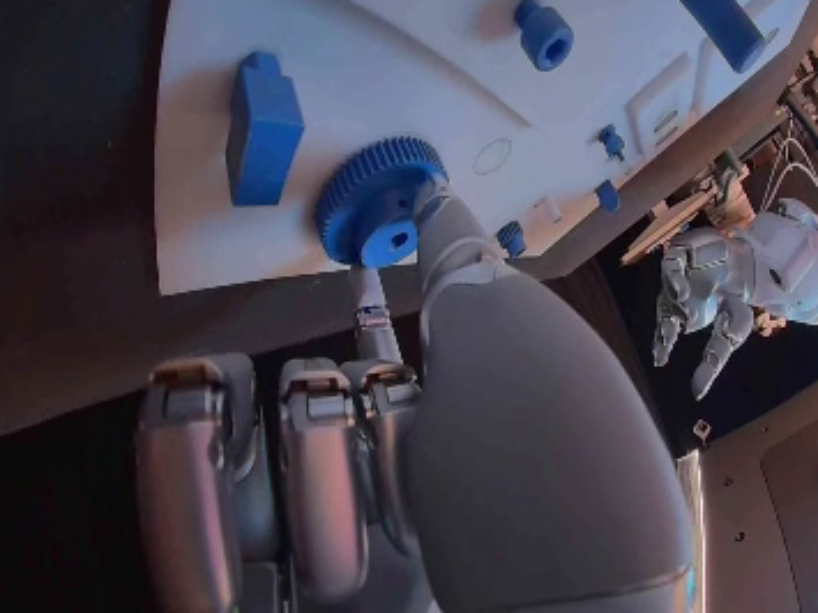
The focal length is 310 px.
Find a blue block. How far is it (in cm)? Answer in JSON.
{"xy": [261, 127], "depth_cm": 5.2}
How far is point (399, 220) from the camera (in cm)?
11.8
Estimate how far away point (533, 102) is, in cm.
11.0
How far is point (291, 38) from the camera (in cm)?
5.7
